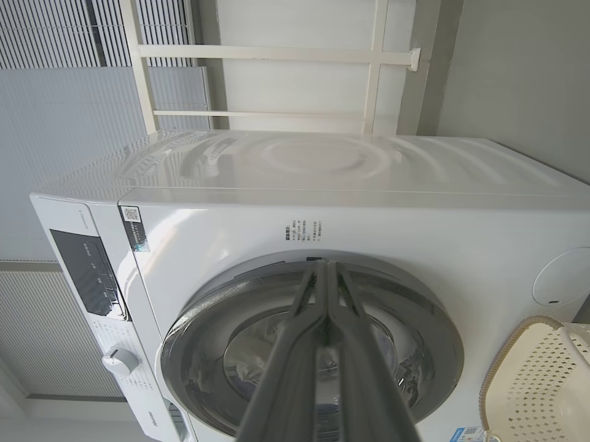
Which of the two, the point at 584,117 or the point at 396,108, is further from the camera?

I think the point at 396,108.

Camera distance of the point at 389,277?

Roughly 32.4 centimeters.

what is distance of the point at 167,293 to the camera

It's about 37.7 centimeters away.

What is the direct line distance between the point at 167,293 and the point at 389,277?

The distance is about 26.5 centimeters.

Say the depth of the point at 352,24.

Approximately 92.7 centimeters.

